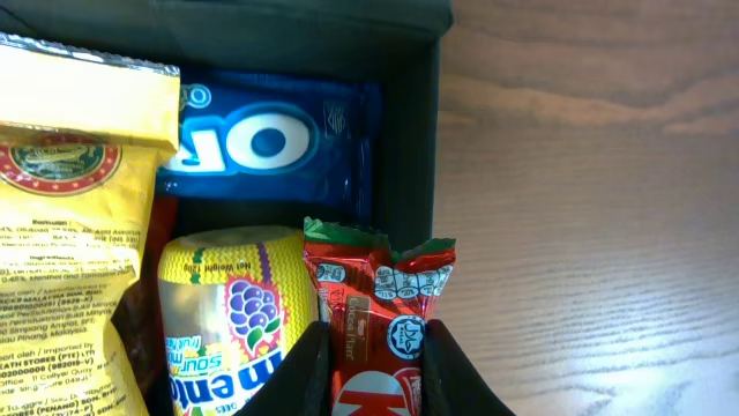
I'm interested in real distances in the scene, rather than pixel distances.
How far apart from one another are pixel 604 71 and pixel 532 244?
11.3 cm

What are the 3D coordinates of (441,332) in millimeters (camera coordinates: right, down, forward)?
(16, 28, 85)

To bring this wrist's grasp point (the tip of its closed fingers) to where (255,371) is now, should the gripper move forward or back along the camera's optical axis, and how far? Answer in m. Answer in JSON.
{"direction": "forward", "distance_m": 0.029}

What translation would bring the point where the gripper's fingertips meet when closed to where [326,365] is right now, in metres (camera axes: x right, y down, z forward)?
(-0.009, 0.001, -0.014)

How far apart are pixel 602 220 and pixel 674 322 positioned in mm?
105

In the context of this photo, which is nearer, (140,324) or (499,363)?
(140,324)

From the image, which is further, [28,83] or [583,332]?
[583,332]

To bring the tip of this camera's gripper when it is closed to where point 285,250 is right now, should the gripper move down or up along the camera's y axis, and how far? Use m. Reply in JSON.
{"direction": "up", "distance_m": 0.019}

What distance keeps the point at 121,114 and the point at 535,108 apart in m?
0.20

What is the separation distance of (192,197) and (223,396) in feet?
0.24

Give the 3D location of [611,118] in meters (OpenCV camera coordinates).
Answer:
(0.147, -0.055, 0.228)

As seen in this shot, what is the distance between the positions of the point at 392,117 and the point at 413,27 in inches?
1.77

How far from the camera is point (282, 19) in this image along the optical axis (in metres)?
0.10

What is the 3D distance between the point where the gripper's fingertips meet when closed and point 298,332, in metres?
0.04

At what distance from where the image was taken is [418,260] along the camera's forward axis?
8.9 cm

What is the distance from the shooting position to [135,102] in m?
0.12

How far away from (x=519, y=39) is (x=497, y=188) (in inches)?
3.25

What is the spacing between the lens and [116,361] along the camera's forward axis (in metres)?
0.11

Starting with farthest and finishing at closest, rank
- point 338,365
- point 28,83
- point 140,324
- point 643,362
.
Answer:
point 643,362
point 140,324
point 28,83
point 338,365

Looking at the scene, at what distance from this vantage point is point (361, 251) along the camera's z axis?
0.289 feet

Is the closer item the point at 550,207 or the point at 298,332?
the point at 298,332

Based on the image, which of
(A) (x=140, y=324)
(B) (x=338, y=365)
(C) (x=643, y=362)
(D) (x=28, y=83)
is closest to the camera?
(B) (x=338, y=365)

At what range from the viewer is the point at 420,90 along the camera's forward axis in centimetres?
12.0

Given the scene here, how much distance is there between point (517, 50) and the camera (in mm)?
205

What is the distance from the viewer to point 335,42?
0.382ft

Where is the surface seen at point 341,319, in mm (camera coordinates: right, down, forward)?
(-7, 25, 86)

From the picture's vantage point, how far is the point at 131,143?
0.12 metres
